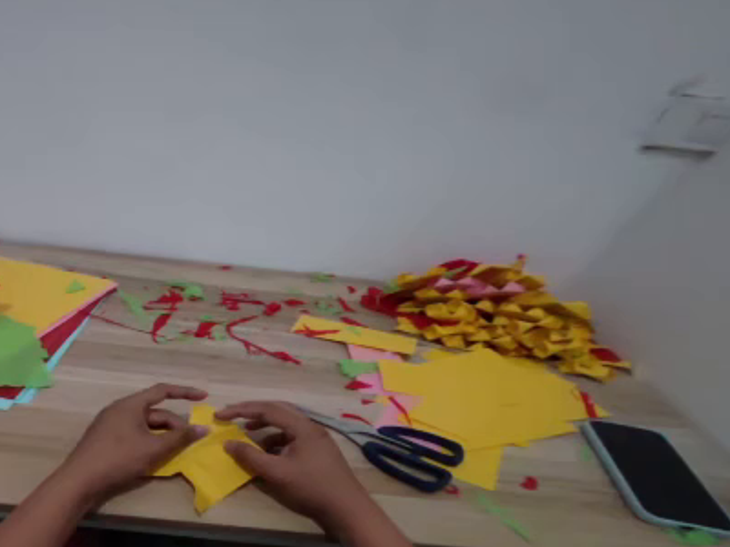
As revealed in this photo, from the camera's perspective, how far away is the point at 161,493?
379 mm

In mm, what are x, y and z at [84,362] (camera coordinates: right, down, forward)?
(-273, 111, 523)

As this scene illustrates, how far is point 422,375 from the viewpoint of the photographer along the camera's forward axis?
26.94 inches

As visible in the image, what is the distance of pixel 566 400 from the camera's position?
711 mm

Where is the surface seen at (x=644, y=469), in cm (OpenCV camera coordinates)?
(24.8, 24.4, 60.2)

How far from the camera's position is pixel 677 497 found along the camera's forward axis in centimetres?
56.8

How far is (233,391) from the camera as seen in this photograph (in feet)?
1.782

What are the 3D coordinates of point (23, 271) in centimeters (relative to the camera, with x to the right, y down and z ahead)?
(-43.8, -1.9, 68.4)

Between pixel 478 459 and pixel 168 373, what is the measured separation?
309mm

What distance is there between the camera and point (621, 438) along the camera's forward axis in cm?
64.9

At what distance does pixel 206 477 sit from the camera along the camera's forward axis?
1.316 ft

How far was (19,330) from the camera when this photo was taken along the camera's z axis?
526 mm

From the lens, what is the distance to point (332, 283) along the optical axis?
0.923 m

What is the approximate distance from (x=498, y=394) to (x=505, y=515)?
0.228m
